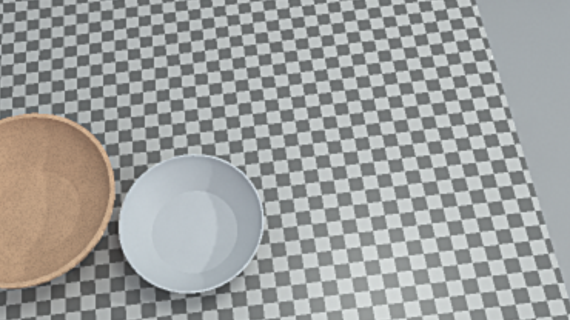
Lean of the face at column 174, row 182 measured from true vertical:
46°
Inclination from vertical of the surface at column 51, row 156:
56°
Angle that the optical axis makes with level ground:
66°
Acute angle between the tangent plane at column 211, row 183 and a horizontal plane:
42°
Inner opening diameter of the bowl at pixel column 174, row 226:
138 millimetres
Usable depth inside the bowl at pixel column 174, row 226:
32 millimetres
